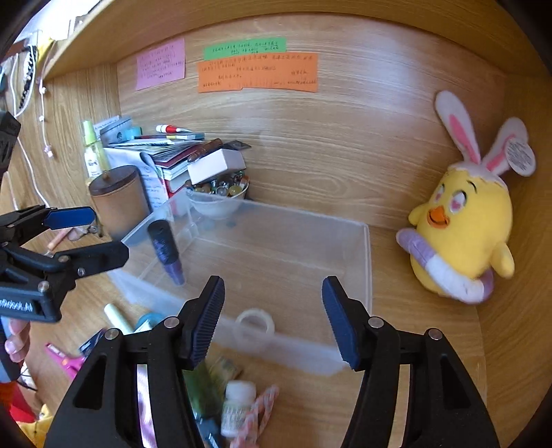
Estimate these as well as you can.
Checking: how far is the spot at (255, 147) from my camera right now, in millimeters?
347 millimeters or so.
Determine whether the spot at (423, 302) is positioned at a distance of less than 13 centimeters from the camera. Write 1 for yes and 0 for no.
0
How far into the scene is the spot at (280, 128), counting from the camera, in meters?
The depth is 0.314 meters.
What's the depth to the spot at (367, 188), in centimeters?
Depth: 32.1 centimeters.
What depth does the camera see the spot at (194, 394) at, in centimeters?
Looks like 11.4 centimeters.
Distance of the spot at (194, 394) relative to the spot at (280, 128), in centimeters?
It's about 35.3 centimeters.
